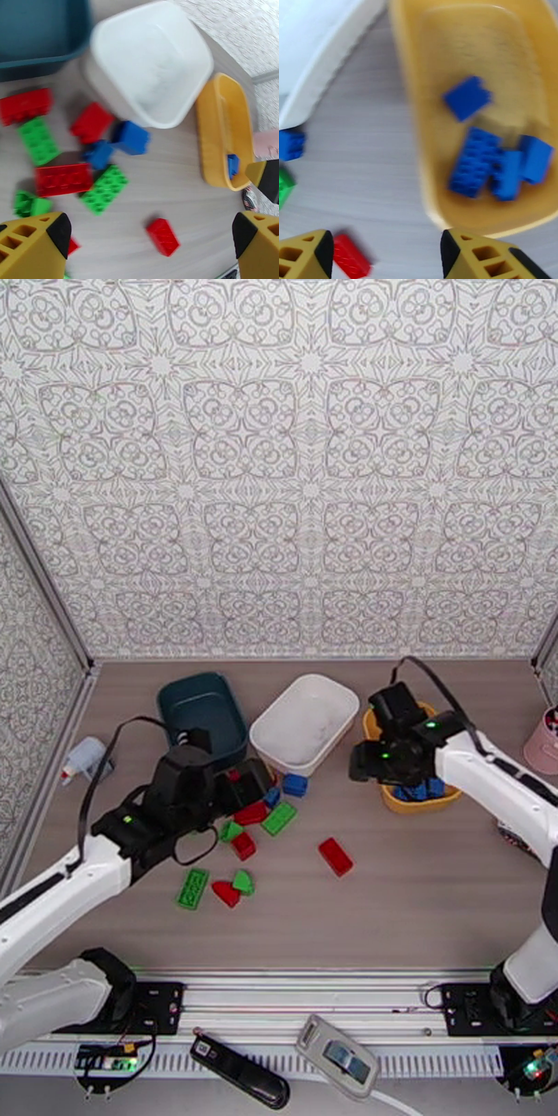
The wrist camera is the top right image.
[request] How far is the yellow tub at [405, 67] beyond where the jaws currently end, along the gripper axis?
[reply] Looks like 8 cm.
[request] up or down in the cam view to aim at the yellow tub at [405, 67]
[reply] Should be up.
